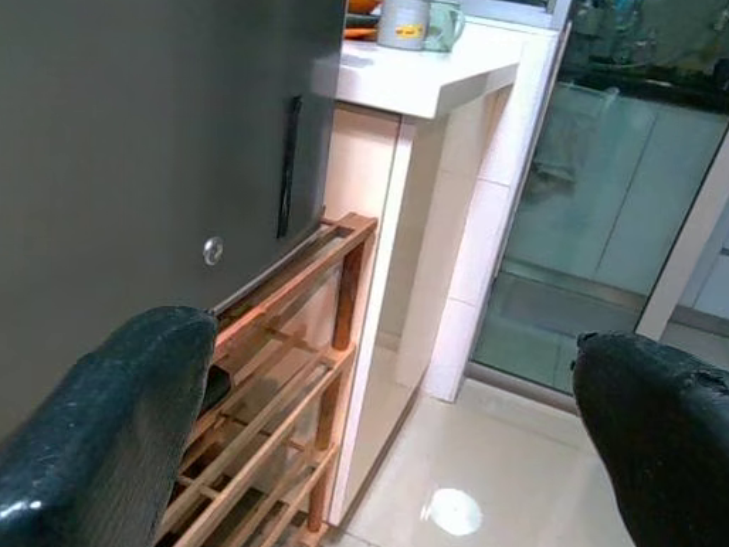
I'm checking: the surface at (722, 81) further than 2100 millimeters from the camera?
Answer: Nope.
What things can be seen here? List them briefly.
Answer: Gripper fingers, dark grey panel, wooden rack, white counter, cups, glass door, tiled floor.
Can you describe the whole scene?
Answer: Two dark gripper fingers reach into a tilted view of a room with a shiny, light tiled floor. On the left, a large dark grey panel sits over a slatted wooden rack, next to a white counter with cups on it. On the right, a glass door shows pale cabinets on the other side.
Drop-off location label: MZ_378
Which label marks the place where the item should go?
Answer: The item should go to the location labelled MZ_378.
how far away is the mug at (404, 20) from the camera in this shot
In mm, please. Roughly is fine.
Answer: 919 millimeters from the camera.
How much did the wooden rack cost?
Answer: Can't tell from the photo.
I want to know how far the surface at (389, 482) is from the camera. In mm, please. Roughly is fine.
Answer: Roughly 1098 millimeters.
Distance of the surface at (389, 482) relative to the mug at (404, 20) (mm)? Roughly is fine.
Answer: ~827 millimeters
